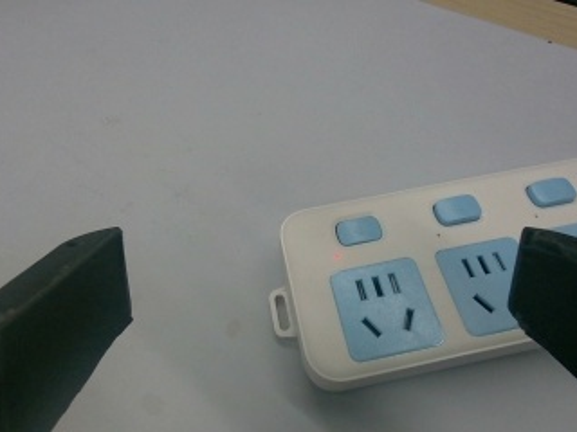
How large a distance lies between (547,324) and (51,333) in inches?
3.75

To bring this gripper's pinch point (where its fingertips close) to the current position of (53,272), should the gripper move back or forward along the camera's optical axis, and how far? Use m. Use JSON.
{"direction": "back", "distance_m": 0.044}

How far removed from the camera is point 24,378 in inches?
2.34

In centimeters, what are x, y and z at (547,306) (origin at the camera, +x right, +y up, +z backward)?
(5.3, -1.9, -8.1)

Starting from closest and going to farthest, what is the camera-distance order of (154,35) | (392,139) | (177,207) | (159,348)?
(159,348)
(177,207)
(392,139)
(154,35)

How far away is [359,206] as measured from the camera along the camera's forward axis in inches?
6.60

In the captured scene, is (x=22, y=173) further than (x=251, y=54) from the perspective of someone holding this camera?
No

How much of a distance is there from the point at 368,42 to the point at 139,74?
0.529 feet

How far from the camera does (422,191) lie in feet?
0.559

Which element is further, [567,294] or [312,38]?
[312,38]

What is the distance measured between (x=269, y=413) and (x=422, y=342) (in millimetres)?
65

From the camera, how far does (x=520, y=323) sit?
0.089 m

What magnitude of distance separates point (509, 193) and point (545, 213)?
1.5 centimetres

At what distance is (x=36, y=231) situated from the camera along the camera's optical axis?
200mm

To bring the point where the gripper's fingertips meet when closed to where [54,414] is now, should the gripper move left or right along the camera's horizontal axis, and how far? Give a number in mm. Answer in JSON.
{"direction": "left", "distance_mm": 47}

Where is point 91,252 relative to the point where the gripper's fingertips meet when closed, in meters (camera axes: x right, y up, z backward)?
(-0.046, -0.001, 0.037)

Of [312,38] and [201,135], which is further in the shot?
[312,38]

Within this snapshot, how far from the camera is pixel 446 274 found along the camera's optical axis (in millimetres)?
149

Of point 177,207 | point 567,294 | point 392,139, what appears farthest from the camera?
point 392,139

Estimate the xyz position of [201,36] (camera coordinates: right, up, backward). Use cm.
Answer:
(-6.5, 13.3, -28.7)

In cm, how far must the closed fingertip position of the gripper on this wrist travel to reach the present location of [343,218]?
5.5

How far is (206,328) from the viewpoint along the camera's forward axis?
0.171 m

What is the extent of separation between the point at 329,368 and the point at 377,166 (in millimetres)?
120

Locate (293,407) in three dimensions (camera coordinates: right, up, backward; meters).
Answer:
(0.002, -0.075, -0.153)

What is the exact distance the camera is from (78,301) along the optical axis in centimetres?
7.1

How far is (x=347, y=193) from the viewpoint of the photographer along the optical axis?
0.208m
